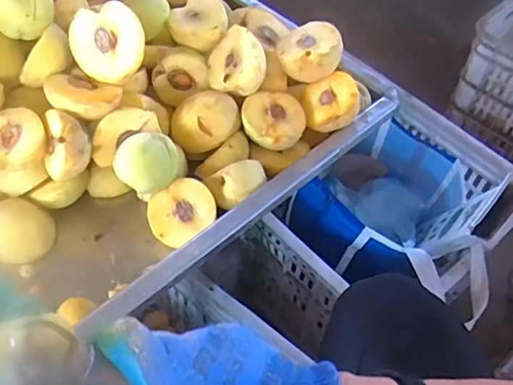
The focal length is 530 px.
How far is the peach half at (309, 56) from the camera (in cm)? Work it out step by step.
Endpoints: (275, 50), (343, 50)
Physical size: about 7.6 cm
Apparent size = 343 - 275 = 68 px
Distance = focal length * physical size / apparent size = 530 * 7.6 / 68 = 59.2 cm
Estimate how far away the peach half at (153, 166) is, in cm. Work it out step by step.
Endpoints: (119, 180), (173, 142)
Physical size: about 6.6 cm
Apparent size = sqrt((173 - 119)^2 + (180 - 142)^2) = 66 px
Distance = focal length * physical size / apparent size = 530 * 6.6 / 66 = 53.0 cm
